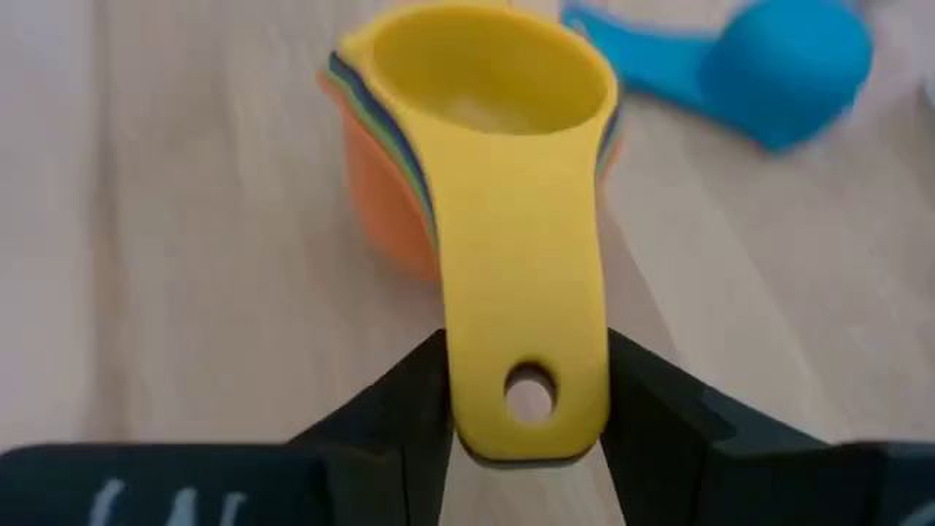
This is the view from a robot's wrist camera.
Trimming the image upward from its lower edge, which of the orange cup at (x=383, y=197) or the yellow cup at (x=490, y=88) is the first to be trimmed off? the orange cup
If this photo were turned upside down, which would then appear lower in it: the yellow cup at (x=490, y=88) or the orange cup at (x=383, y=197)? the yellow cup
